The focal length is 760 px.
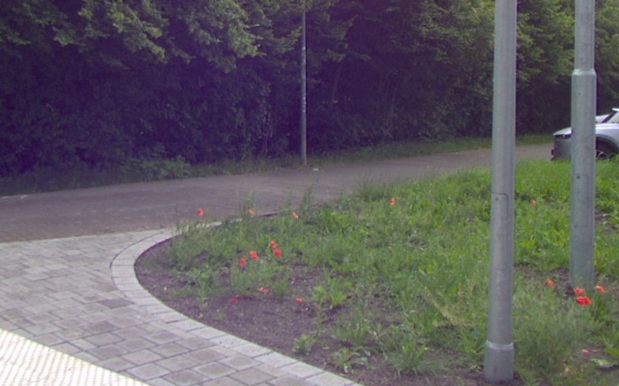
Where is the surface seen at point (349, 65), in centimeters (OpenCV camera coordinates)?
(107, -332, 2081)

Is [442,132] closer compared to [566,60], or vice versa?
[442,132]

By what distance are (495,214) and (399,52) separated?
35.3 ft

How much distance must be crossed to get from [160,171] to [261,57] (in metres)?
4.13

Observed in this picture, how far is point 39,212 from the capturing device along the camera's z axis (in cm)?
876

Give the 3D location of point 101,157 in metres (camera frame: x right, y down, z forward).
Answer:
(-3.82, -0.60, 13.69)

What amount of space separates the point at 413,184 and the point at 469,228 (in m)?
3.04

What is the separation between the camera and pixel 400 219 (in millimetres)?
8916

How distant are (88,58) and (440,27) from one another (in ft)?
33.5

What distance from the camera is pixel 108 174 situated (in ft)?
39.7

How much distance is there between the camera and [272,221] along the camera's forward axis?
8038 millimetres

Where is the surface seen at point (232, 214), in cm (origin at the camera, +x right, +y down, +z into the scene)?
(-87, 23, 856)

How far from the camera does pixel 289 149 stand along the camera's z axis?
19.8m

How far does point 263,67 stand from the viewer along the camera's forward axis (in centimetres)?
1667

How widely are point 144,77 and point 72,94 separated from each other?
1.43m

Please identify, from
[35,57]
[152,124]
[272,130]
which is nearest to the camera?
[35,57]

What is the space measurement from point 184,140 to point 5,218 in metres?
7.07

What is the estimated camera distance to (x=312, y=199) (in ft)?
32.1

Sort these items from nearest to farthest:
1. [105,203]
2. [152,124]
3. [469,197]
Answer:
[105,203] < [469,197] < [152,124]

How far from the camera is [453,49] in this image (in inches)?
942

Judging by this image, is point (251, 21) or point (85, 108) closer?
point (85, 108)

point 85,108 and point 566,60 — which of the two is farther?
point 566,60

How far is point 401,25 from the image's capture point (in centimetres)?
1857
